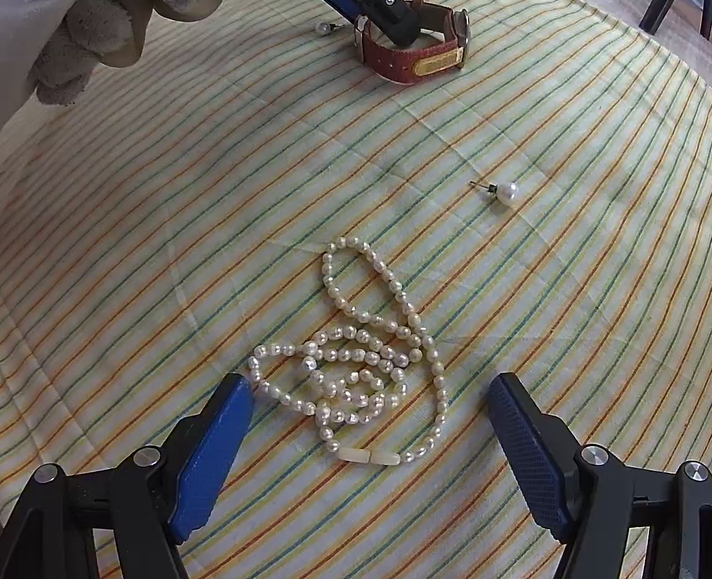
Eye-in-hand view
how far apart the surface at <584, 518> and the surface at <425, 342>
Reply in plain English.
Straight-line distance, the surface at <584, 518> to the surface at <425, 342>: 2.9 inches.
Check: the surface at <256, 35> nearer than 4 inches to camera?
no
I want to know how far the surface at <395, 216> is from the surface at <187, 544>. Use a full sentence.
The estimated distance from the surface at <187, 544> to the surface at <395, 216> is 5.3 inches.
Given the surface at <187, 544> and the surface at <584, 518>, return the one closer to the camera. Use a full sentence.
The nearer to the camera, of the surface at <187, 544> and the surface at <584, 518>, is the surface at <584, 518>.
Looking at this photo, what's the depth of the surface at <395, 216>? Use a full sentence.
In this image, the depth of the surface at <395, 216> is roughly 5.2 inches.
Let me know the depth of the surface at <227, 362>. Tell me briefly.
The surface at <227, 362> is at a depth of 4.7 inches.
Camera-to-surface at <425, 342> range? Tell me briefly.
The surface at <425, 342> sits 4.6 inches from the camera.
